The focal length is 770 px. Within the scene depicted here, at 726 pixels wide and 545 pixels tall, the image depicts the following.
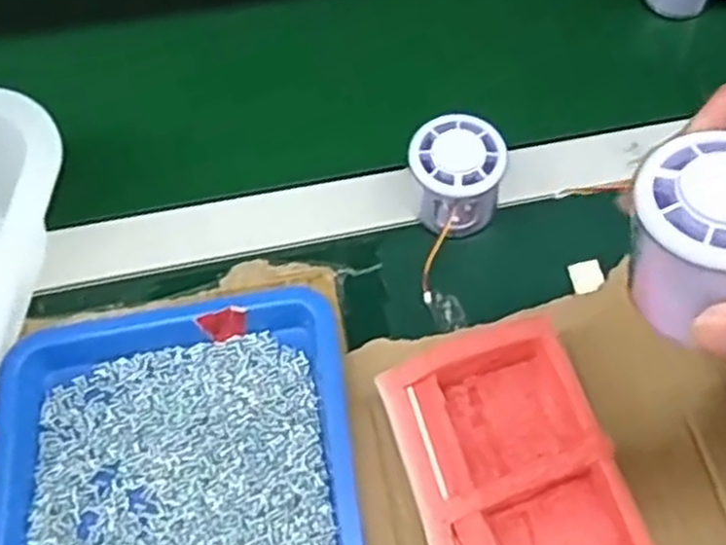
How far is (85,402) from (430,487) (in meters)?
0.198

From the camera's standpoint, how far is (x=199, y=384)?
452mm

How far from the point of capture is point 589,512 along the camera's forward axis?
39.5cm

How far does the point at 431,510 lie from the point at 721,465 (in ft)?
0.540

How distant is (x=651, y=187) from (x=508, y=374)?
0.657 feet

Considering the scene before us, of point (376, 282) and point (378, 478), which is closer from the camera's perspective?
point (378, 478)

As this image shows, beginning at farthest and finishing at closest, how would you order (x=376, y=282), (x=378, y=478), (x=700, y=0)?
(x=700, y=0) → (x=376, y=282) → (x=378, y=478)

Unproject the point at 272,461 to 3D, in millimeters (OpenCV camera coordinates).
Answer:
(-44, 96, 426)

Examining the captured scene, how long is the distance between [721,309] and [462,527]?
188 mm

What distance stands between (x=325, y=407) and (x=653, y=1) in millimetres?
398

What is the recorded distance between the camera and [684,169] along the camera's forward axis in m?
0.242

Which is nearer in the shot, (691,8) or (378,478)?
(378,478)

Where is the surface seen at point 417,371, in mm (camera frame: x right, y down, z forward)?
(30, 49, 401)

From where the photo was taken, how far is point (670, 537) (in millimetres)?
403

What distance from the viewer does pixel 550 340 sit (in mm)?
401

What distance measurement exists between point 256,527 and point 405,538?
7.5cm

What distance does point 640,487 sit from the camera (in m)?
0.415

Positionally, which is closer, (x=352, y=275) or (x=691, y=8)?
(x=352, y=275)

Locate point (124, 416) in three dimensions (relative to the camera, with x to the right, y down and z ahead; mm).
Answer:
(-126, 74, 450)

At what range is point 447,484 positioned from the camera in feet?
1.260

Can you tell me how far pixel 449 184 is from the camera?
44.4 cm

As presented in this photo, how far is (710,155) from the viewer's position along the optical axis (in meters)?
0.243

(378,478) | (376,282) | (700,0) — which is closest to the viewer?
(378,478)
